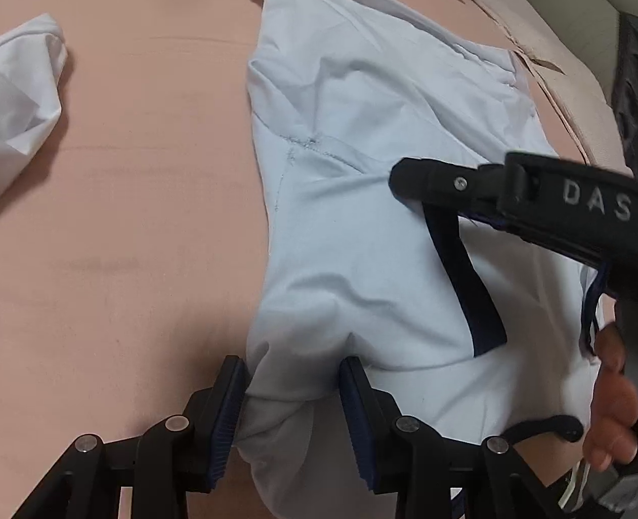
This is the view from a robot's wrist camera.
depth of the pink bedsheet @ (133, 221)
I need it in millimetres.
Roughly 120 mm
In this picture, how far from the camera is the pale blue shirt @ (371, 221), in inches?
Roughly 5.5 in
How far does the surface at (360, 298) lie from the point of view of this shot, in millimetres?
Roughly 125 mm
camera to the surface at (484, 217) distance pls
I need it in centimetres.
Roughly 10.8 cm
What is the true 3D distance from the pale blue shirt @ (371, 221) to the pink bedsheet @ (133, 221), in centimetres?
Roughly 10.7 cm
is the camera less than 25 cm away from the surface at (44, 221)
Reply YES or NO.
YES
